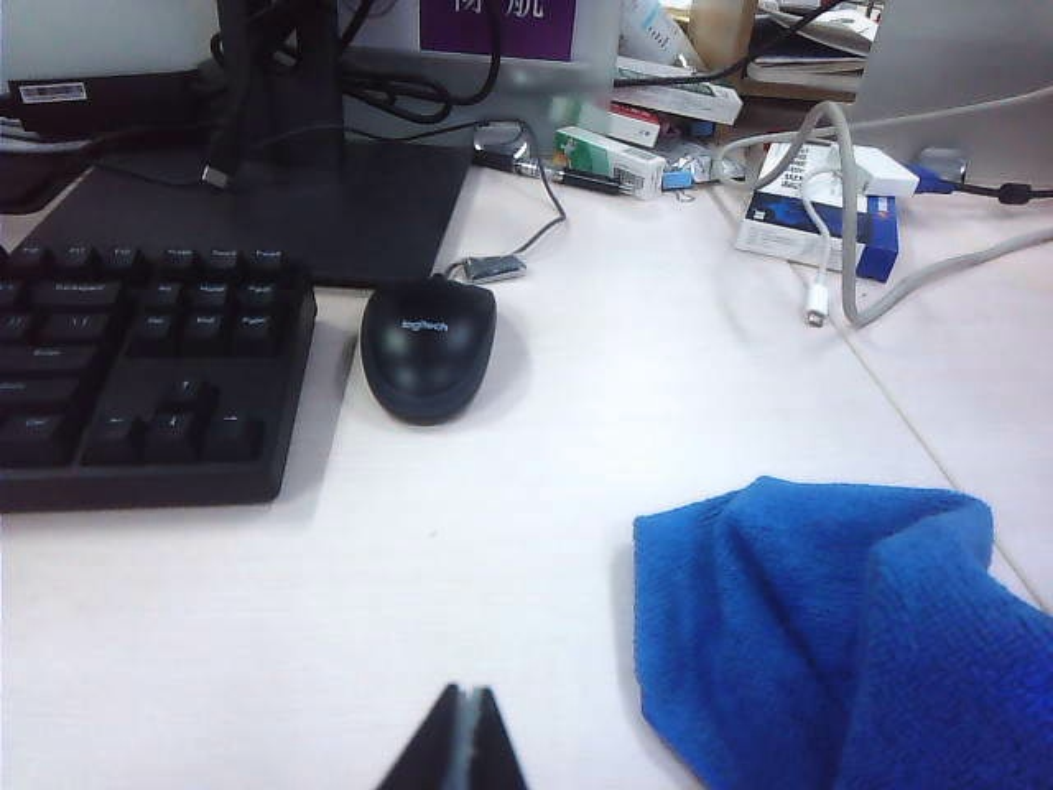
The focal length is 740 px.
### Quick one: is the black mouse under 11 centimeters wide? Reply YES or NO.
YES

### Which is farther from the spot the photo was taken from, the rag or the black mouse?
The black mouse

